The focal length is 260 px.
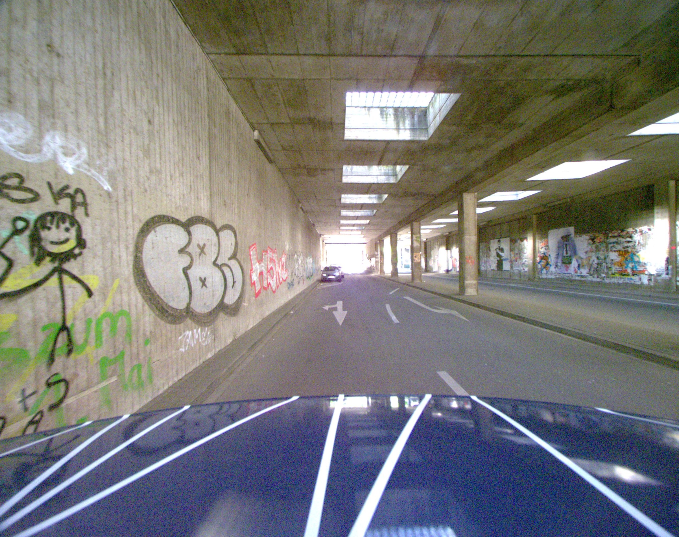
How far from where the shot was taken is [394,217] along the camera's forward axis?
1841 centimetres

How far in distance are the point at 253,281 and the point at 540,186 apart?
12633 millimetres

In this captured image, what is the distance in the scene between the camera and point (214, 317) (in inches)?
174

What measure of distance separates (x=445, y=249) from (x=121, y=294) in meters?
33.1

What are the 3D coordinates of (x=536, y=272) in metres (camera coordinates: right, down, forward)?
(13.32, 0.27, 17.24)

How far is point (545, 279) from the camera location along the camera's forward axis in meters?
16.6

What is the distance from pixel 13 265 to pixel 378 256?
34.1 m

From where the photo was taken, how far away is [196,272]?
3847 millimetres

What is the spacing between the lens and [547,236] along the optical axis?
53.5 ft

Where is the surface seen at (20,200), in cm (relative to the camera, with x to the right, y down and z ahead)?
(-216, -46, 176)

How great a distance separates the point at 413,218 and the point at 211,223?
14674mm

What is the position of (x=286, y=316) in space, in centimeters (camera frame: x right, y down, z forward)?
(-167, 152, 816)

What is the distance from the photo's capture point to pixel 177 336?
338cm

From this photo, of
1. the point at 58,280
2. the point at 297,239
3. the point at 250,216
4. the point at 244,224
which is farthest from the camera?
the point at 297,239

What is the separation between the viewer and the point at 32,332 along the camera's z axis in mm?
1808

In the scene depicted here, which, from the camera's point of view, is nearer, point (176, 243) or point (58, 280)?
point (58, 280)

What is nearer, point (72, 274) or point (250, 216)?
point (72, 274)

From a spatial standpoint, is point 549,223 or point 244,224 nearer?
point 244,224

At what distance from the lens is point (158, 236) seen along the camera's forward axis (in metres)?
3.06

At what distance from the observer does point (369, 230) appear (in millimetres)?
25621

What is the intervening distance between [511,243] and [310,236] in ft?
51.3

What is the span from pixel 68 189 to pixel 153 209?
3.12ft

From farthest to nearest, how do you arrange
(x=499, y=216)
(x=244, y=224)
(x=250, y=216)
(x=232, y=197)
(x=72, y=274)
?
(x=499, y=216) > (x=250, y=216) > (x=244, y=224) > (x=232, y=197) > (x=72, y=274)
